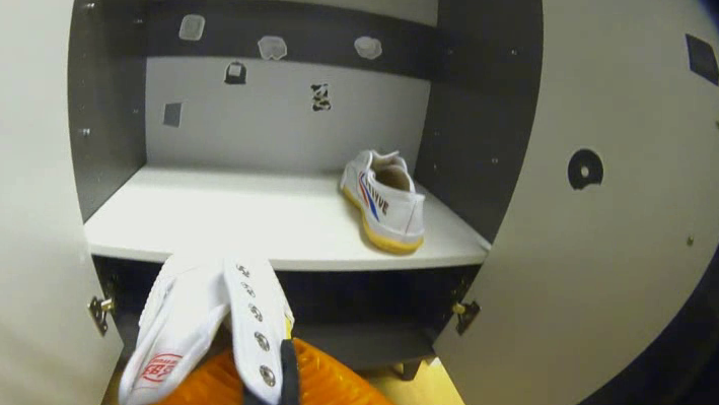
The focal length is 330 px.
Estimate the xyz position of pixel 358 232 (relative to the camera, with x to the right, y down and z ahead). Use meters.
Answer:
(0.000, 0.040, 0.383)

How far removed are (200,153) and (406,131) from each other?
1.210 ft

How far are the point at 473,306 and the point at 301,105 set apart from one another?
429mm

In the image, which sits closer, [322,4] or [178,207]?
[178,207]

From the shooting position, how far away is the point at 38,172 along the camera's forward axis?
0.151 meters

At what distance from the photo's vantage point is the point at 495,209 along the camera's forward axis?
15.79 inches

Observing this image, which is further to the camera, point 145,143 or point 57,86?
point 145,143

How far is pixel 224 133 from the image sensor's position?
1.620 ft

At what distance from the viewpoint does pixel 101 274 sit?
10.89 inches

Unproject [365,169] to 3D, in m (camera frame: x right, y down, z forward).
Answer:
(0.009, -0.047, 0.407)

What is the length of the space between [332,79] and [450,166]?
24.9 centimetres

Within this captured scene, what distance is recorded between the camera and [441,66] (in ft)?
1.694

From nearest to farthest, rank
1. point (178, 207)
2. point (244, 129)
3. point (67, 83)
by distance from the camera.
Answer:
point (67, 83)
point (178, 207)
point (244, 129)

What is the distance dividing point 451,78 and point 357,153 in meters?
0.226

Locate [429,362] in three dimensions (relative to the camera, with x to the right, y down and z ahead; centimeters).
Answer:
(15.3, 33.8, 54.2)

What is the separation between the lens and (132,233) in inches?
10.96

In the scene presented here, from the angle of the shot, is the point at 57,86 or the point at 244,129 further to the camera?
the point at 244,129

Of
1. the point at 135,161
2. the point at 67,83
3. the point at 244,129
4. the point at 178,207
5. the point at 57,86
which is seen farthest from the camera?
the point at 244,129

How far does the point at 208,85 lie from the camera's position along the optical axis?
1.469 feet

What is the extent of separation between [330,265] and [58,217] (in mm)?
262

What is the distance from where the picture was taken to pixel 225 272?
0.453ft

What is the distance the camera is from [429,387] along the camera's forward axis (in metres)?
0.495

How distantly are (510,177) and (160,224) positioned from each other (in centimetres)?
41.2
